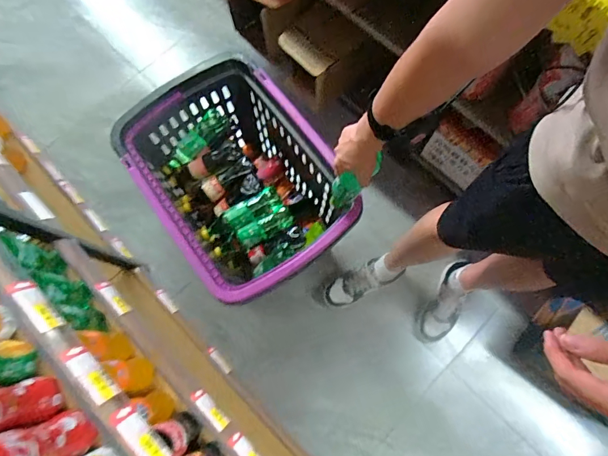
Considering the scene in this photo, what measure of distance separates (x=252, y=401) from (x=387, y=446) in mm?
439

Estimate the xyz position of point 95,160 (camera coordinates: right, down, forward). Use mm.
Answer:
(-793, -255, 1503)

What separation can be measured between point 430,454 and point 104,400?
105.9 centimetres

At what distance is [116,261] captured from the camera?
46.82 inches

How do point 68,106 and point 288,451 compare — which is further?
point 68,106

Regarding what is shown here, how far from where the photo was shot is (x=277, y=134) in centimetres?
117.9

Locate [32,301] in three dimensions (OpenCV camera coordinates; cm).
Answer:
(-39.7, 10.7, 58.0)

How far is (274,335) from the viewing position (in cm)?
131.5

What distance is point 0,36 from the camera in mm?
1567

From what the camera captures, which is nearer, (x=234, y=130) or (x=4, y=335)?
(x=4, y=335)

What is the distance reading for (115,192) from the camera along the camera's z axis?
1463 millimetres

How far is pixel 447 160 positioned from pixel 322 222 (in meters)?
0.44

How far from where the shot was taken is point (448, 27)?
418 millimetres

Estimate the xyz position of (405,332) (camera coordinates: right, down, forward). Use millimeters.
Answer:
(342, 351, 1330)

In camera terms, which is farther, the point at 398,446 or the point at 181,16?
the point at 181,16

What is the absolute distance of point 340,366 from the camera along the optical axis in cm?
131.5

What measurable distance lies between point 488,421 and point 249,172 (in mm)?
1071

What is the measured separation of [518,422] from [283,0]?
59.52 inches

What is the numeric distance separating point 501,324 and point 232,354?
0.89 meters

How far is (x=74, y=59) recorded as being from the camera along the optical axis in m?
1.60

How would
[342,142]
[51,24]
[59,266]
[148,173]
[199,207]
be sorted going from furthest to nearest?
1. [51,24]
2. [199,207]
3. [148,173]
4. [59,266]
5. [342,142]

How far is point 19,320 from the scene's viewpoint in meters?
0.54

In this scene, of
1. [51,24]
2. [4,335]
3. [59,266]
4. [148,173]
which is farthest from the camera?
[51,24]
